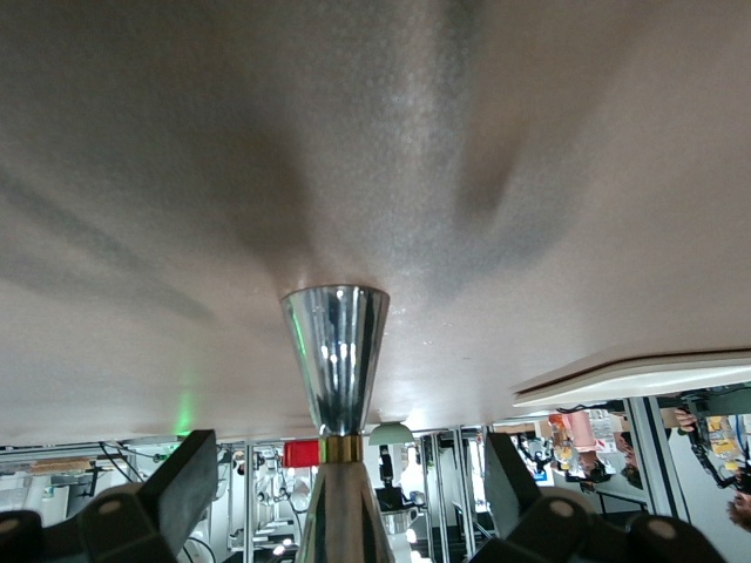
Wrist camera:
How far must the end effector travel sideways and vertically to aim directly at the jigger @ column 335, row 321? Answer: left 0.004 m and up 0.051 m
